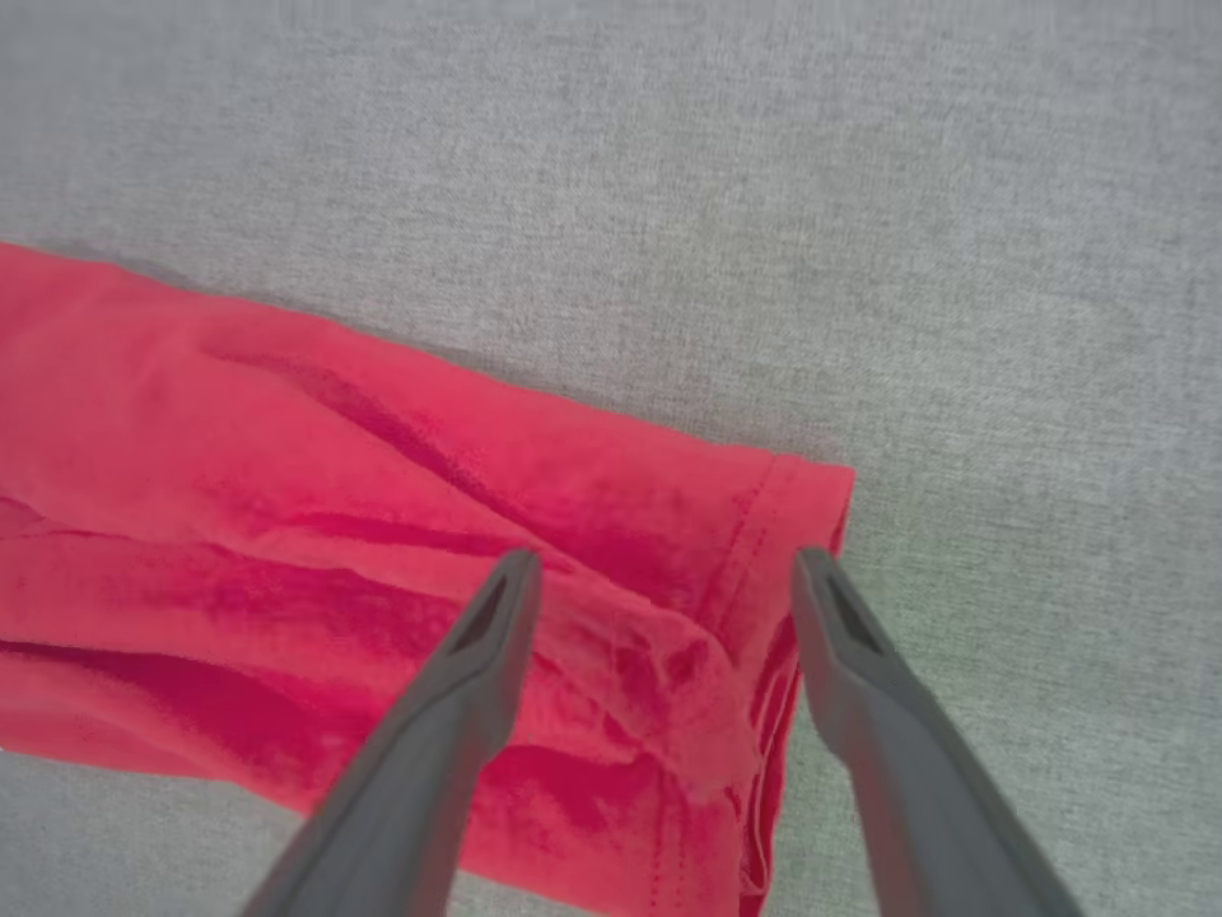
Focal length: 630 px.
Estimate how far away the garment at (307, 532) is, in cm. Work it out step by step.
Real size ≈ 11.0 cm
Opposite edges: (240, 785), (360, 334)
Size in the image = √((360 − 240)² + (785 − 334)²) = 467 px
Depth = focal length × real size ÷ size in the image = 630 × 11.0 ÷ 467 = 14.8 cm
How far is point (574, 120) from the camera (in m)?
0.165
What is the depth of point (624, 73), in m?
0.165
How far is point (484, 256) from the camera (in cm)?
16.4
